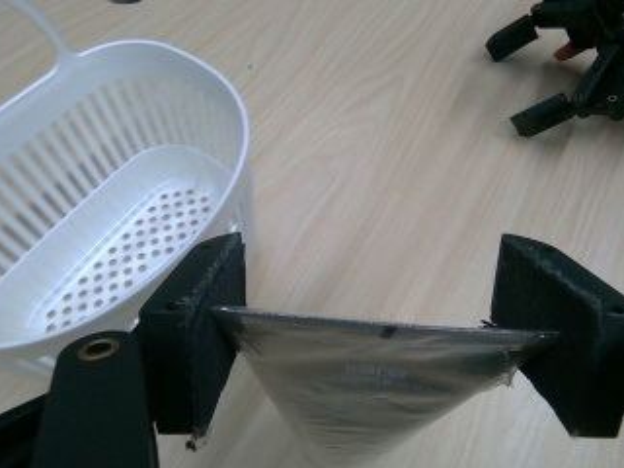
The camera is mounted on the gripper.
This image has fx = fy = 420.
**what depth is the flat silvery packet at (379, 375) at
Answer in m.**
0.079 m.

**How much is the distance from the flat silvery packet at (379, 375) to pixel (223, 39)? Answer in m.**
0.376 m.

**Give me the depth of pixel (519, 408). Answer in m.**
0.227 m.

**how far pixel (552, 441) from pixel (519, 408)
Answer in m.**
0.022 m.

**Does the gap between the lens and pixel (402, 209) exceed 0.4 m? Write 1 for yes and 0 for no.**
0

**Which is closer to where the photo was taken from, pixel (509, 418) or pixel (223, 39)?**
Pixel (509, 418).

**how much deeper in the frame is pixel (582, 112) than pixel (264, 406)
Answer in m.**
0.067 m.

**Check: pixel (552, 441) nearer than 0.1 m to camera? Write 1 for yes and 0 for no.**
0

